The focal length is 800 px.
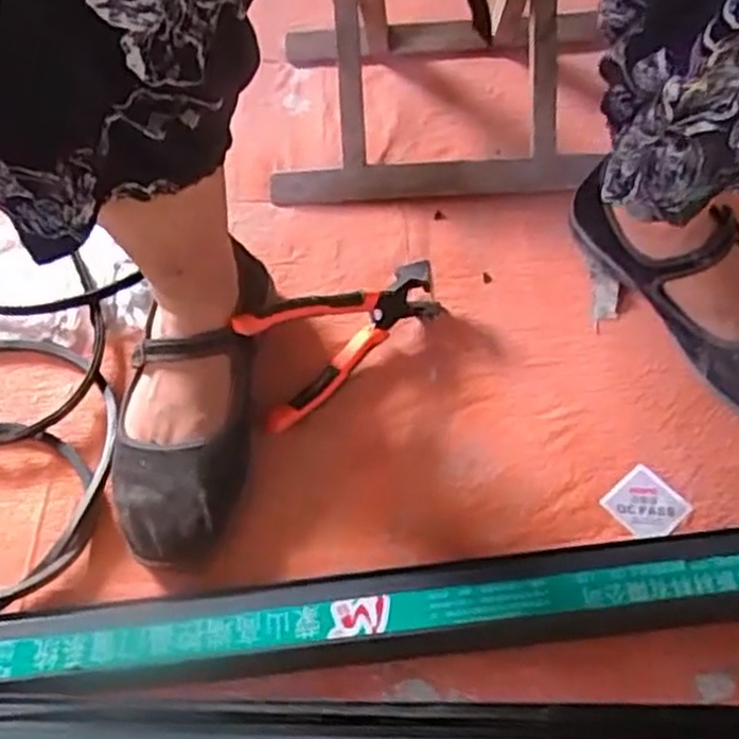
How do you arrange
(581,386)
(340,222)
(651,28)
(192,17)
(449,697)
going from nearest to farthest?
(192,17) < (651,28) < (449,697) < (581,386) < (340,222)

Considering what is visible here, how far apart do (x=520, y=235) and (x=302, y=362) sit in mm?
215

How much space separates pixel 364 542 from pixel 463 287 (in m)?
0.228

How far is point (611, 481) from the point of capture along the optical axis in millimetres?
549

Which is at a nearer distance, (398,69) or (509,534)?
(509,534)

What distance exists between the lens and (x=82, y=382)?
613 mm

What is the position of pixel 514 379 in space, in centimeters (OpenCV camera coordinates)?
(10.7, 0.7, 59.8)

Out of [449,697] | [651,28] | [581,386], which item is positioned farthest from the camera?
[581,386]

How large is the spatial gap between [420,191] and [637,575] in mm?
384

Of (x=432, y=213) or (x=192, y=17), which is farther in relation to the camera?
(x=432, y=213)

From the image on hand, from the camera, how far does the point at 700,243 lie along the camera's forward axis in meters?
0.544

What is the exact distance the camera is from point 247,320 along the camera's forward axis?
1.765ft

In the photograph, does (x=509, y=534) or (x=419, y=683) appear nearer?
(x=419, y=683)

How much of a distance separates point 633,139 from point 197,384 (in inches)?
12.35

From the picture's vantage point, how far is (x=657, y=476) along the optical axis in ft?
1.790

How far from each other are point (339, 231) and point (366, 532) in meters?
0.271

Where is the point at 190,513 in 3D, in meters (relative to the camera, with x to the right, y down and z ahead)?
(-0.115, 0.092, 0.513)

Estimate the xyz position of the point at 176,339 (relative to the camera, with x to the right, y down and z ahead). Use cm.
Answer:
(-13.1, -2.0, 53.8)

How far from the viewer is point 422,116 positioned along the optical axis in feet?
2.501

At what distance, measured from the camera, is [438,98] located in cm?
77.8

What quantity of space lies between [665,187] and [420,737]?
28.0 centimetres

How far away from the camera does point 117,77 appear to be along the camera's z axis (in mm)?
292

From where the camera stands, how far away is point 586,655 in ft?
1.559
